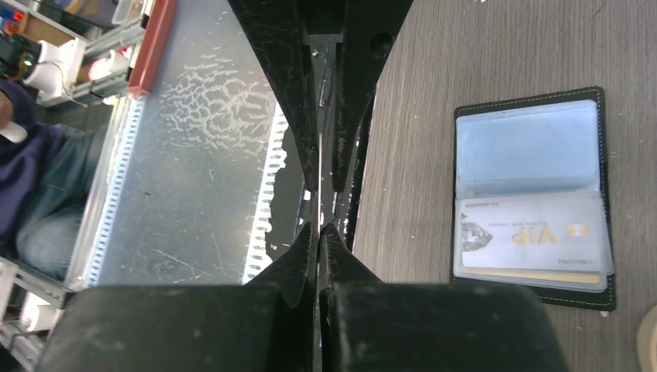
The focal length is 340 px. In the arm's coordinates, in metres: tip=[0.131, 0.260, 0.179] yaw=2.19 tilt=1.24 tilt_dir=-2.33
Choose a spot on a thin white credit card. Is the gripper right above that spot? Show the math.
Thin white credit card: at (537, 232)
Spot straight below the gripper: (417, 263)
Offset right in the image: about 0.092 m
Offset up in the image: about 0.015 m
Image right, in the arm's axes = (cos(yaw), sin(yaw)) = (cos(2.19), sin(2.19)) = (-0.580, 0.814)
Image up, in the arm's axes = (-sin(yaw), cos(yaw)) = (-0.814, -0.580)
Move = offset right * image right + offset up * image up = 0.092 * (-0.580, 0.814) + 0.015 * (-0.814, -0.580) = (-0.066, 0.066) m
Target = tip + move = (0.131, 0.260) + (-0.066, 0.066) = (0.065, 0.326) m
Length of the move = sqrt((-0.066)^2 + 0.066^2) = 0.093 m
Lined up (within 0.02 m)? 0.093 >= 0.02, so no
